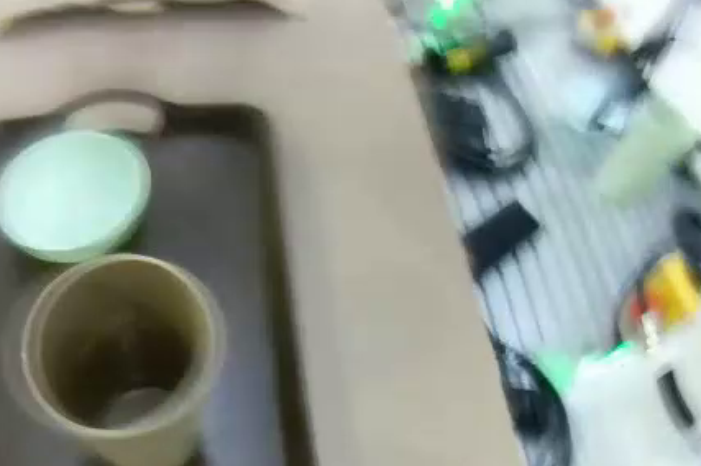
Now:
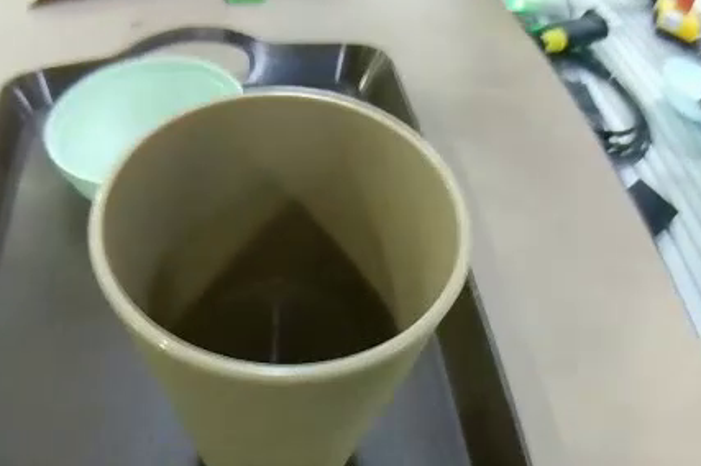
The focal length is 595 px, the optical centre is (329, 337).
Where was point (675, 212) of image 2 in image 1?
[542, 229]
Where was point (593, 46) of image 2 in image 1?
[500, 62]
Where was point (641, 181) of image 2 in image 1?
[515, 201]
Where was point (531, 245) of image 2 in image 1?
[361, 284]
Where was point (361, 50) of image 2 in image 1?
[249, 110]
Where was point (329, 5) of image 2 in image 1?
[236, 51]
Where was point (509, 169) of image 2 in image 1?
[358, 217]
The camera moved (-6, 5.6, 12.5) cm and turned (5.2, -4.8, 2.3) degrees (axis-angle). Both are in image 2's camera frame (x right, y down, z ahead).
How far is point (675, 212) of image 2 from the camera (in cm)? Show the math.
Match in image 1: (542, 229)
Lens distortion: too large to triangulate
Depth by eye ≈ 57.3 cm
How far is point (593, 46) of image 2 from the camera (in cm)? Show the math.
Match in image 1: (500, 62)
Lens distortion: too large to triangulate
Depth by eye ≈ 76.8 cm
